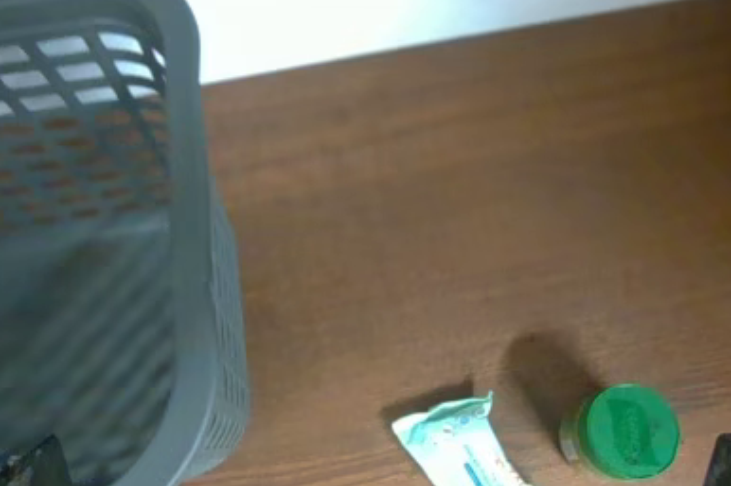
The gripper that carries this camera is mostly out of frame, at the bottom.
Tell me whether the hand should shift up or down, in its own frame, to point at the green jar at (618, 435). Down.
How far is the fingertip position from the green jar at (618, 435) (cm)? About 38.3 cm.
